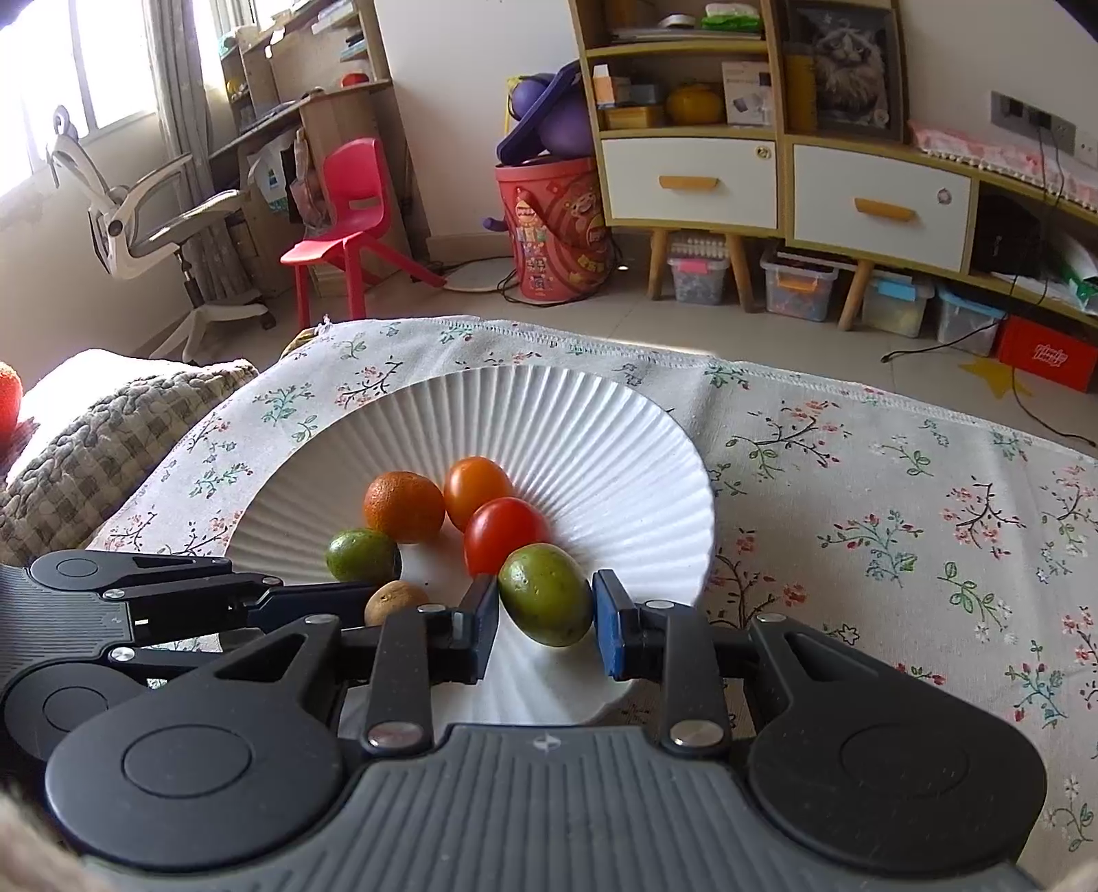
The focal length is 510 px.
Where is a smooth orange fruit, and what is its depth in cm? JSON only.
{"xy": [402, 503], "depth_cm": 21.1}
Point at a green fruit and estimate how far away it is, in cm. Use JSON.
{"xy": [547, 599], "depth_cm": 12.9}
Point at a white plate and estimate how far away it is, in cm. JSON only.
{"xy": [615, 478], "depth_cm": 21.6}
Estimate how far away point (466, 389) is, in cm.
27.2
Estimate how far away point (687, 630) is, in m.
0.085
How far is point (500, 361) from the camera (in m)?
0.346
